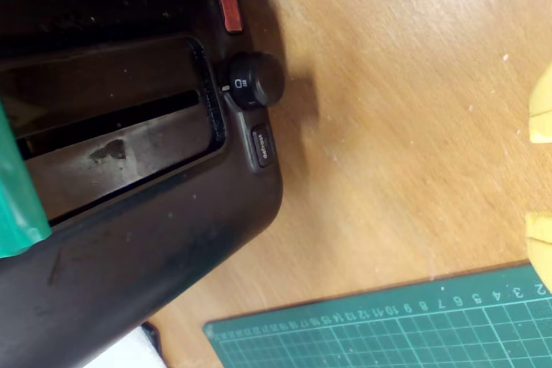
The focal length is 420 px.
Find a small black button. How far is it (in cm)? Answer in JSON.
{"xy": [260, 132], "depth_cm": 29.4}
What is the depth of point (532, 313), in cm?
28.9
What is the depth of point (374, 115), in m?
0.30
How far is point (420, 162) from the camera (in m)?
0.30
